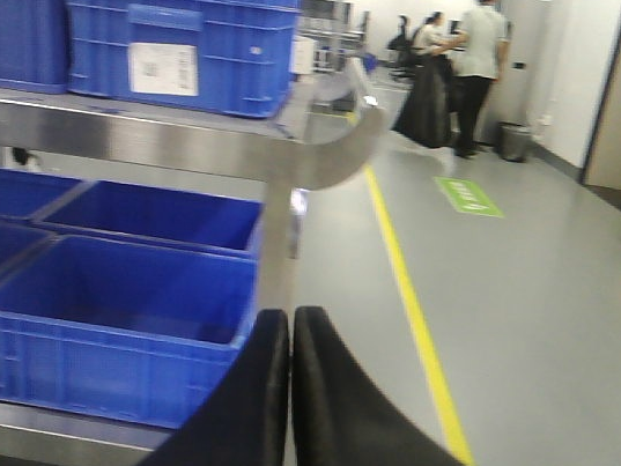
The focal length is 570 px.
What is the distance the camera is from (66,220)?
1.280 m

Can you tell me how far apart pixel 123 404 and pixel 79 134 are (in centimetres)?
44.1

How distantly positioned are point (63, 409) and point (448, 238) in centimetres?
241.3

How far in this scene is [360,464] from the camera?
0.066m

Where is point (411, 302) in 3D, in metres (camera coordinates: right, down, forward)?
(0.399, 0.274, 2.300)

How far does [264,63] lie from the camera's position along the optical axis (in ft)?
2.735

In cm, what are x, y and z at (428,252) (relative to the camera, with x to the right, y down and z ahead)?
(57.6, 9.5, 282.3)

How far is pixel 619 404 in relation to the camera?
1858 millimetres

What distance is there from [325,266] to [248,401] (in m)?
2.420

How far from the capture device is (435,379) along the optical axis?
6.023 ft

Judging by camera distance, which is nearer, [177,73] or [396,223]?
[177,73]

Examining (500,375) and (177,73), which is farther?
(500,375)

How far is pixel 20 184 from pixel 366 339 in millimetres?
1196

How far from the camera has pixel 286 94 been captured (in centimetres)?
99.8

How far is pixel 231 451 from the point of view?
0.225ft

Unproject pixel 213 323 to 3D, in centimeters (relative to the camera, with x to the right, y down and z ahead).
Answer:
(-20.1, 18.7, 119.4)

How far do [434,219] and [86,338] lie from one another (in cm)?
266.3

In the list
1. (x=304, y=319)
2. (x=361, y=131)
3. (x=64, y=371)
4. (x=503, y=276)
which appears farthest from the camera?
(x=503, y=276)

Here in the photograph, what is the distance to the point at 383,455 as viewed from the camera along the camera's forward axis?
6.9cm

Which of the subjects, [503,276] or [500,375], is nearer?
[500,375]

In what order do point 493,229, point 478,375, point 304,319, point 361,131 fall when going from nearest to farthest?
point 304,319, point 361,131, point 478,375, point 493,229

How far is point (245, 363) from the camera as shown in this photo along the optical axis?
91 millimetres

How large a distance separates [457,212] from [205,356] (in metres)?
2.836
